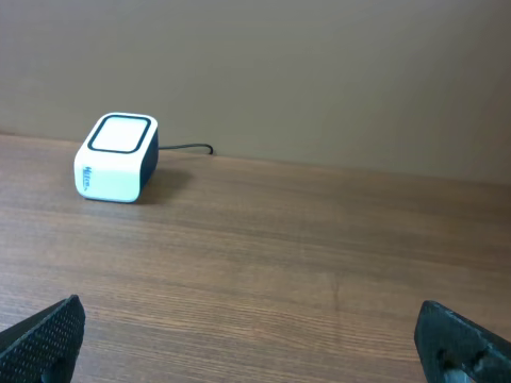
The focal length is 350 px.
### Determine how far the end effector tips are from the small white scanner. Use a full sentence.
Measured from the fingertips, the small white scanner is 40.7 cm away.

